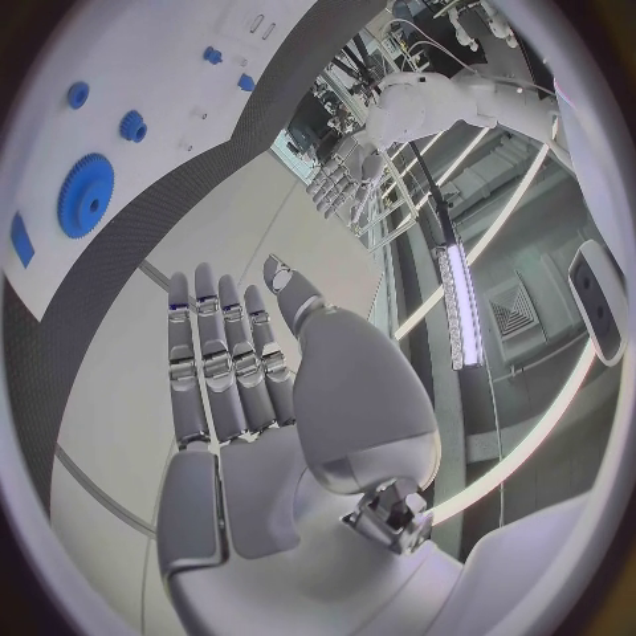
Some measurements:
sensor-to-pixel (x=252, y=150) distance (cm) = 46.7
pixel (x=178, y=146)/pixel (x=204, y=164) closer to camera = pixel (x=178, y=146)
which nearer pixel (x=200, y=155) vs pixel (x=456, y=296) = pixel (x=200, y=155)
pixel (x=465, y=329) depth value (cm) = 48.2
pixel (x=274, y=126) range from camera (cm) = 46.7
